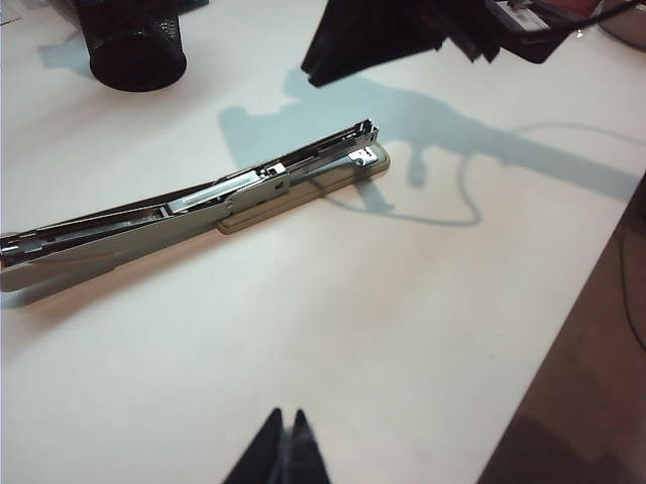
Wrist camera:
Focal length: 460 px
(1) Of the two, the spot at (254, 329) and the spot at (501, 124), which one is farther back?
Solution: The farther one is the spot at (501, 124).
(2) Could you check if the spot at (388, 232) is closer to the camera than 50cm? Reply YES or NO.
Solution: YES.
(3) Straight-line distance, the spot at (628, 156) to the spot at (254, 329)? I need it in cm. No need to be exact.
Solution: I'd say 40cm.
(4) Where along the depth axis is the spot at (628, 156), counting from the camera? I need it in cm. No need to be exact.
Solution: That's 45cm.
(5) Work out how far the spot at (399, 53) is from the camera's viewpoint. I need it in cm. No need to be exact.
Solution: It's roughly 29cm from the lens.
(6) I want to know how far the spot at (446, 413) is from the camera. I need it in cm. No need to be exact.
Solution: Roughly 28cm from the viewpoint.
(7) Can you tell how far the spot at (158, 385) is from the camera? I need it in cm. No need to be exact.
Solution: Maybe 26cm.
